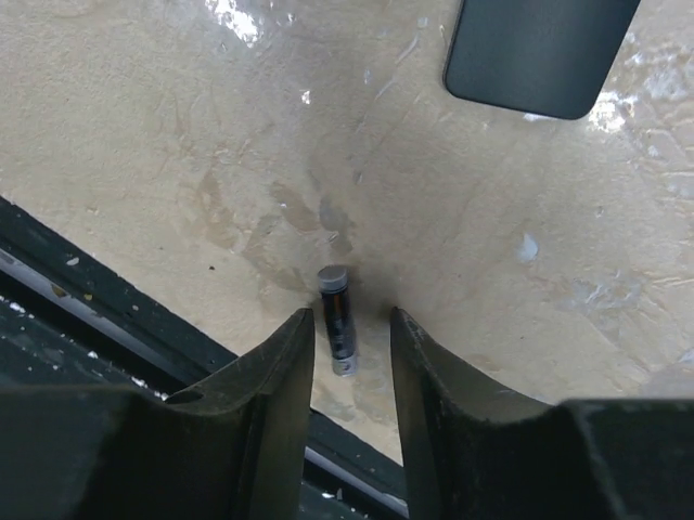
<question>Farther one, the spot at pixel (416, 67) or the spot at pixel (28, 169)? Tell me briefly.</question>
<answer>The spot at pixel (28, 169) sits farther back.</answer>
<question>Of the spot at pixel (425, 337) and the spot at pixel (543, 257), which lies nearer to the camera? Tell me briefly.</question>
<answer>The spot at pixel (425, 337) is the nearer one.</answer>
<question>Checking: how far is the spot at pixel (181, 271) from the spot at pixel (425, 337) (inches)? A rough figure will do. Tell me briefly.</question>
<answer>It comes to 4 inches.</answer>
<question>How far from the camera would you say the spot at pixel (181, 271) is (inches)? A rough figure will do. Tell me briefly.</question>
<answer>Somewhere near 6 inches.</answer>
